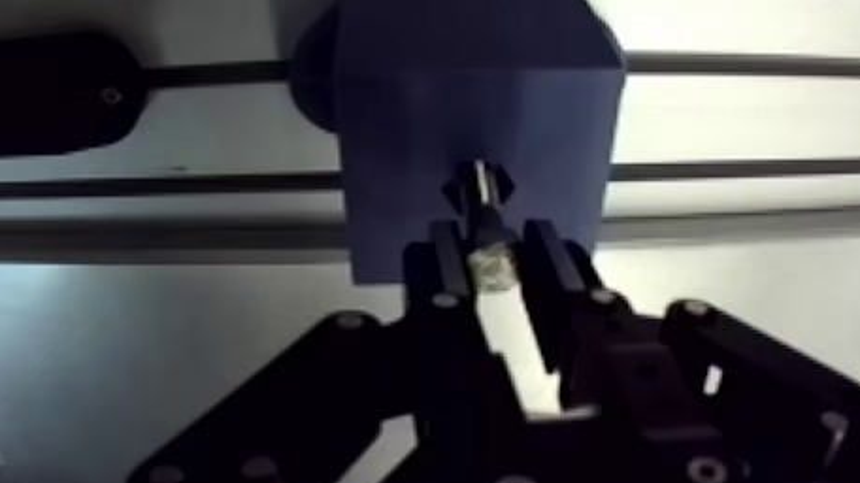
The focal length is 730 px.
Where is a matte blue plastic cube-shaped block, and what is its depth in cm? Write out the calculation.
Position in the image: (476, 49)
Opposite edges: (336, 127), (614, 121)
Apparent size = sqrt((614 - 336)^2 + (127 - 121)^2) = 278 px
Actual size: about 7.3 cm
Depth = focal length * actual size / apparent size = 730 * 7.3 / 278 = 19.2 cm
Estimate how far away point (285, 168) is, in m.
0.284
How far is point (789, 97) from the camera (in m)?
0.254
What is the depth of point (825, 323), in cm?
31.8
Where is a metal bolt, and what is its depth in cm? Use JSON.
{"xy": [704, 468], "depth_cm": 8.0}
